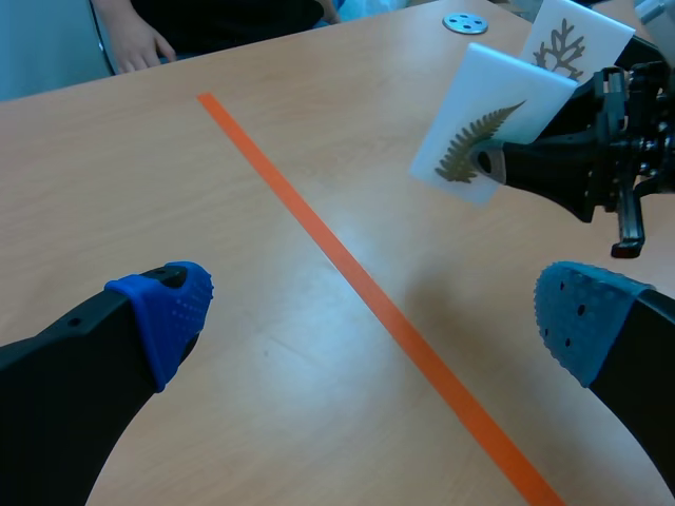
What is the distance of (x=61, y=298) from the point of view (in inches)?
13.22

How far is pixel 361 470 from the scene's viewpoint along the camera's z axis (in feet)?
0.895

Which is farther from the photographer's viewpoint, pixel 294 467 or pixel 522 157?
pixel 294 467

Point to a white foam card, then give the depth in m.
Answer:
(485, 104), 0.258 m

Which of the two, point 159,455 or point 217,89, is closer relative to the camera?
point 159,455

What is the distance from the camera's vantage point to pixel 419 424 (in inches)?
11.52

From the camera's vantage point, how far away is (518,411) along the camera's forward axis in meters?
0.302

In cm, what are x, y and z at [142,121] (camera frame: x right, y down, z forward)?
(-23.1, -16.2, 47.9)

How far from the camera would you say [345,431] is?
0.941 ft

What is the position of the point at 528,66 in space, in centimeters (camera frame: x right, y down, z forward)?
(10.7, -11.1, 23.5)

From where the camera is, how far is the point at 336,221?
1.322 ft

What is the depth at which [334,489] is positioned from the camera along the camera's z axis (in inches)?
10.44

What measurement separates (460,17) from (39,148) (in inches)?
25.99

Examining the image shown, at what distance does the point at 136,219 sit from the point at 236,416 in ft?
0.709

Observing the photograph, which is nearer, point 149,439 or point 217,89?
point 149,439

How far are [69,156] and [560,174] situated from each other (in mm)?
466

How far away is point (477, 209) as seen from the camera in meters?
0.427

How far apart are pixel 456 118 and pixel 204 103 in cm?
35.2
